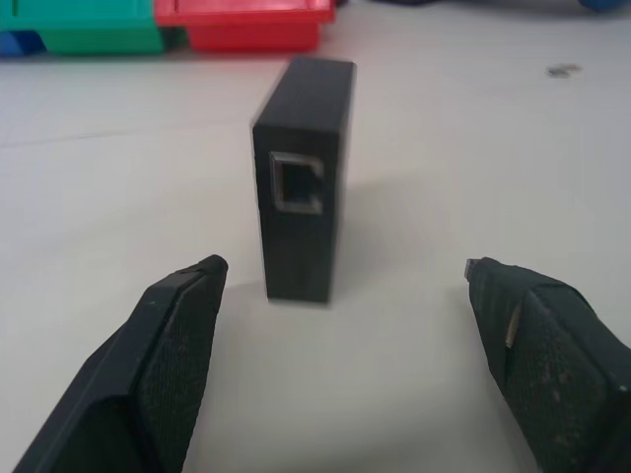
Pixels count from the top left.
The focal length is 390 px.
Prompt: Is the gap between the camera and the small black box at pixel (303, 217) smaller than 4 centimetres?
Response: No.

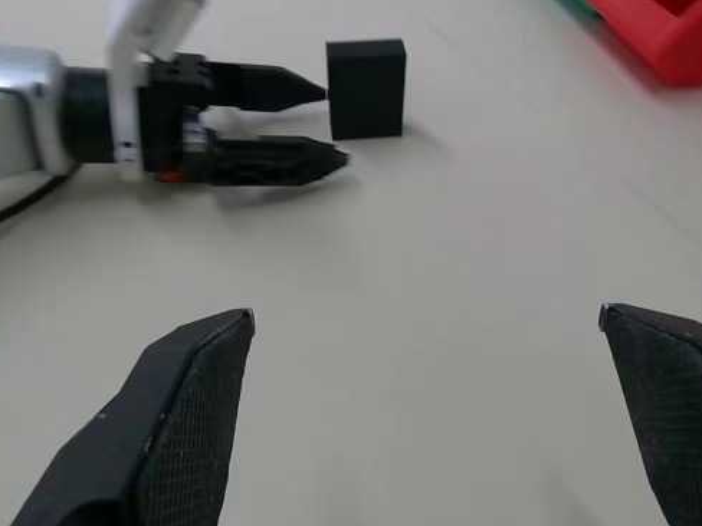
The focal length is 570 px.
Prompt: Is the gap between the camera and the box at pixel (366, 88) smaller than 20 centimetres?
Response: No.

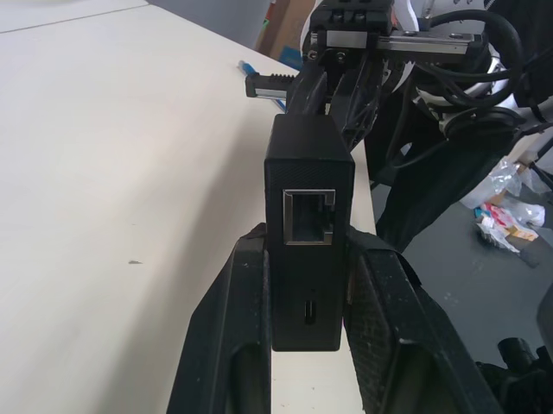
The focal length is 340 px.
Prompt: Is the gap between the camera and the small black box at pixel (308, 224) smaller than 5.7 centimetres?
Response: No.

